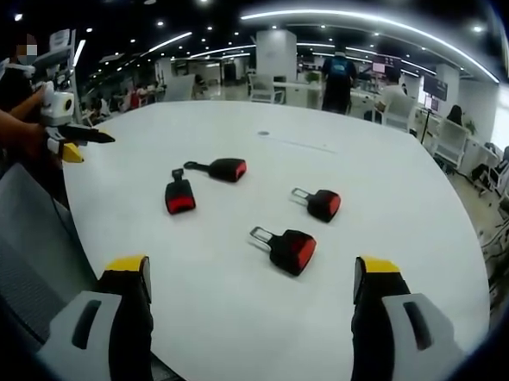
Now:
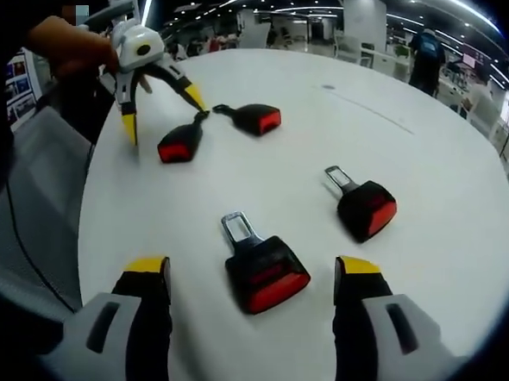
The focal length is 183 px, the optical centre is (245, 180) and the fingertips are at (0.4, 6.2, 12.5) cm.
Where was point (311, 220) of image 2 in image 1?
[296, 220]
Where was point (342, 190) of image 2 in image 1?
[307, 200]
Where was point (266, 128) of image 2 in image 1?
[238, 175]
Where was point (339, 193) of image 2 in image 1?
[305, 202]
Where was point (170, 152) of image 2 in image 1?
[177, 204]
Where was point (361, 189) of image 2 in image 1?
[316, 195]
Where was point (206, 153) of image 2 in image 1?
[199, 200]
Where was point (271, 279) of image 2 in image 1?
[301, 245]
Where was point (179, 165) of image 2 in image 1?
[187, 213]
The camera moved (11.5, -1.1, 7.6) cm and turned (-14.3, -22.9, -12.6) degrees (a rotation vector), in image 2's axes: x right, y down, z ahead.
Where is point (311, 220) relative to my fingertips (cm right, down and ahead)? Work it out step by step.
Same point in image 1: (296, 220)
Lens distortion: small
Without the rotation = (296, 220) rotated by (14.3, 22.9, 12.6) degrees = (379, 198)
Shift in x = 379 - 311 = 68 px
Pixels from centre = 379 - 245 = 134 px
Depth = (focal length * move right - pixels from centre * move ahead) / shift = (183 * 11.5 - 134 * 7.6) / 68 = (2104.5 - 1018.4) / 68 = 1086.1 / 68 = 16.0 cm
Right of the camera ~ 6.1 cm
Down from the camera ~ 3.7 cm
From the fingertips = (right, down, depth) - fingertips = (6.1, 3.7, 16.0) - (0.4, 6.2, 12.5) = (5.7, -2.5, 3.5) cm
Between the fingers? no
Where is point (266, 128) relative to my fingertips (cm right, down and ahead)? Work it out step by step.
Same point in image 1: (238, 175)
Lens distortion: small
Without the rotation = (238, 175) rotated by (14.3, 22.9, 12.6) degrees = (322, 133)
Shift in x = 322 - 266 = 56 px
Pixels from centre = 322 - 245 = 77 px
Depth = (focal length * move right - pixels from centre * move ahead) / shift = (183 * 11.5 - 77 * 7.6) / 56 = (2104.5 - 585.2) / 56 = 1519.3 / 56 = 27.1 cm
Right of the camera ~ 3.1 cm
Down from the camera ~ -8.0 cm
From the fingertips = (right, down, depth) - fingertips = (3.1, -8.0, 27.1) - (0.4, 6.2, 12.5) = (2.7, -14.2, 14.6) cm
Between the fingers? no
